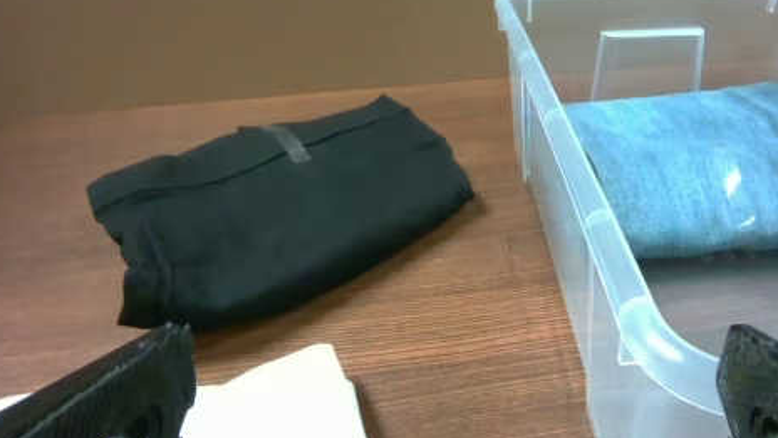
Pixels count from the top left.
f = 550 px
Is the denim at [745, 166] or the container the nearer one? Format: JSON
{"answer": "denim"}
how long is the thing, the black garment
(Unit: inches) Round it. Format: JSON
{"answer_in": 9}
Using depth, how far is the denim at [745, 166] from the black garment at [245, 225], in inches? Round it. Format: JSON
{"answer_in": 13}
